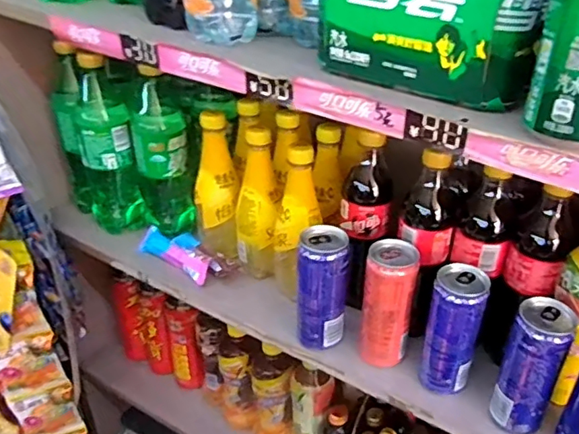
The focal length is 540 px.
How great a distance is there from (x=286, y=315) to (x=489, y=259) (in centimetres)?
27.3

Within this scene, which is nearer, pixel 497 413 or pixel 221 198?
pixel 497 413

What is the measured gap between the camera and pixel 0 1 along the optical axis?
2.269 ft

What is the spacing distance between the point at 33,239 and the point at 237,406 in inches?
15.73

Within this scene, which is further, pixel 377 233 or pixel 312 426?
pixel 312 426

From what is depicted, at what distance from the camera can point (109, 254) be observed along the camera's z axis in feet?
2.662

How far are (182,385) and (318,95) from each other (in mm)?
677

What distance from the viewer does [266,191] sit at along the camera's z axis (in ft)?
2.295

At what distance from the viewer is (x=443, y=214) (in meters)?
0.579

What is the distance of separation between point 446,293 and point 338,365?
0.172 m

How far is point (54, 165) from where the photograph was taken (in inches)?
34.74

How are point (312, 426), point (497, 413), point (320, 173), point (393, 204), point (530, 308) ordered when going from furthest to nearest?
1. point (312, 426)
2. point (320, 173)
3. point (393, 204)
4. point (497, 413)
5. point (530, 308)

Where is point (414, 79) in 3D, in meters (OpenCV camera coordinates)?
(0.108, -0.117, 0.457)

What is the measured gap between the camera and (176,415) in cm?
94.3

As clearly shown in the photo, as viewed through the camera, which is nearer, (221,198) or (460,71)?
(460,71)

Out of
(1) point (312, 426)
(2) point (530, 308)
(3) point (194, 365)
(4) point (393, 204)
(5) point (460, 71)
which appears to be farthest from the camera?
(3) point (194, 365)

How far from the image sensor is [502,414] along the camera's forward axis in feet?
1.718

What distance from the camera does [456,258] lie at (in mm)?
574

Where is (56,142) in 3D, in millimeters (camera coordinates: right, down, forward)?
(-333, -105, 865)

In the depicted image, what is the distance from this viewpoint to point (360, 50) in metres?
0.480

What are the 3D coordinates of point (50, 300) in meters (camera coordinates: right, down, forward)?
(-0.356, 0.131, 0.879)

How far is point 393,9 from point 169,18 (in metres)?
0.281

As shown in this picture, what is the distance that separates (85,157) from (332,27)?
1.448ft
